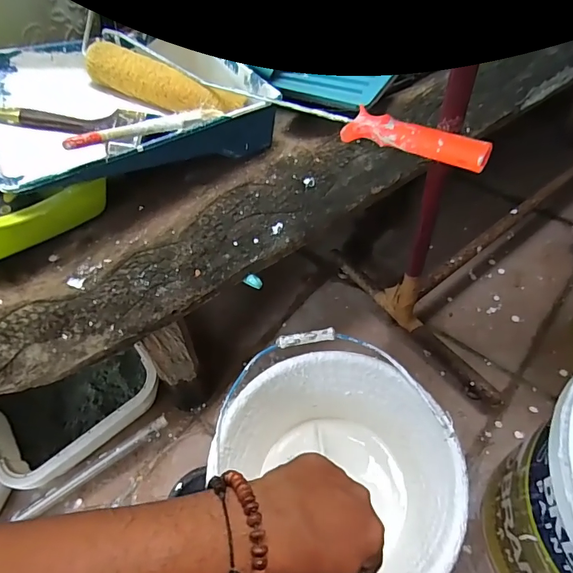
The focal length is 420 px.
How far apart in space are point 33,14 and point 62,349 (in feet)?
1.713

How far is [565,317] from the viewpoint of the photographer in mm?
780

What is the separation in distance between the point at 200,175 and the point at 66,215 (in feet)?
0.632

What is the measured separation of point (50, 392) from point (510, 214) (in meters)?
0.922

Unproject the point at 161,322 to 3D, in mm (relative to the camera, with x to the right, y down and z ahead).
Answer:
(-164, 47, 552)

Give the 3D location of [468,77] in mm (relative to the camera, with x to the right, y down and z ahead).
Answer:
(177, -203, 413)

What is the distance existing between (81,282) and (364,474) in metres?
0.477

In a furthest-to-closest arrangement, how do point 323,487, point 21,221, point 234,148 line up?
1. point 234,148
2. point 21,221
3. point 323,487

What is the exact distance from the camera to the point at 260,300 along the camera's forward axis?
866 mm

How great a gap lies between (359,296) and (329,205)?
29.4cm

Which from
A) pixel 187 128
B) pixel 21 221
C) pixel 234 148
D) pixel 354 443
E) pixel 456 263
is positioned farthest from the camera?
pixel 456 263

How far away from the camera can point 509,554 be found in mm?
524

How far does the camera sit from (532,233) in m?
0.893

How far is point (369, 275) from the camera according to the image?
2.855 ft

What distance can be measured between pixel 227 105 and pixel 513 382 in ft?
2.126

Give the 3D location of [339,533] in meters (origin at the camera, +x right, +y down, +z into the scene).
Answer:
(0.035, 0.161, 0.276)

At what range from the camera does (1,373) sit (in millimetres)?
483

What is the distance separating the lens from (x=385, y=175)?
0.621 meters

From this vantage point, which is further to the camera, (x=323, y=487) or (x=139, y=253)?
(x=139, y=253)

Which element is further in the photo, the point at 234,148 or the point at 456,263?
the point at 456,263

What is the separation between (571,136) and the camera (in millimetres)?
985

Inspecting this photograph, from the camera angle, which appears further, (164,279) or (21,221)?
(164,279)

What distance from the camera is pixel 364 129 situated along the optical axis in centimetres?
48.2
